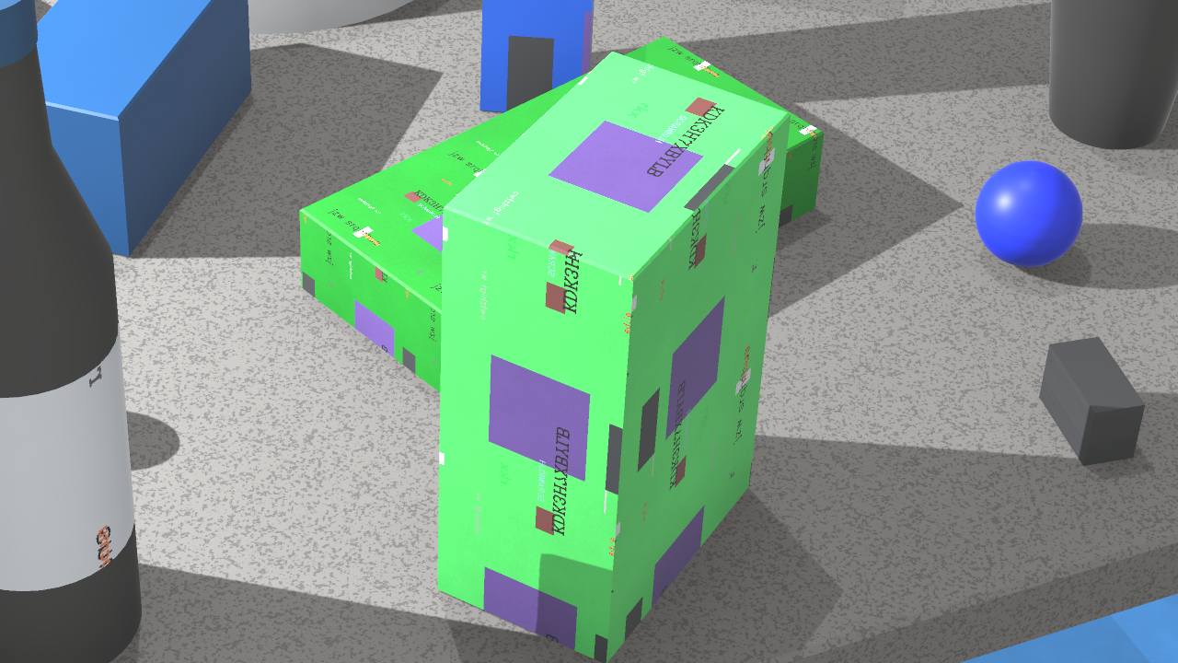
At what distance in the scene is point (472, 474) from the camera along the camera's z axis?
82.4 centimetres

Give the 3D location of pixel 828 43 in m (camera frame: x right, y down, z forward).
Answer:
(0.101, -0.121, 1.129)

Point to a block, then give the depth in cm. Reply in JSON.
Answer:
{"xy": [1091, 401], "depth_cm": 91.5}

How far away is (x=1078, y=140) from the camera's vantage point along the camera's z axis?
3.543ft

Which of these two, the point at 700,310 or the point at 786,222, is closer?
the point at 700,310

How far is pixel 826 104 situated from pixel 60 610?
422mm

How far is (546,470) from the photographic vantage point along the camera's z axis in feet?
2.645

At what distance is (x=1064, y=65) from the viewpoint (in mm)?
1064

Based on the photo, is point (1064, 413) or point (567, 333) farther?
point (1064, 413)

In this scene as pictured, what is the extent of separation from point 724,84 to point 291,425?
0.751 feet

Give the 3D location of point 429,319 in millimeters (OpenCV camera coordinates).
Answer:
(-55, -4, 924)

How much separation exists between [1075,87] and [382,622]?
384 millimetres

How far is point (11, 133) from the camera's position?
2.352 ft

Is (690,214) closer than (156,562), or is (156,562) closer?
(690,214)

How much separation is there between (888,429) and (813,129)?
136 millimetres

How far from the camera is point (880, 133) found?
107.8 centimetres

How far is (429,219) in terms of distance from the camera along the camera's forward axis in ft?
3.142

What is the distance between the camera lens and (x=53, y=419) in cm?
76.2
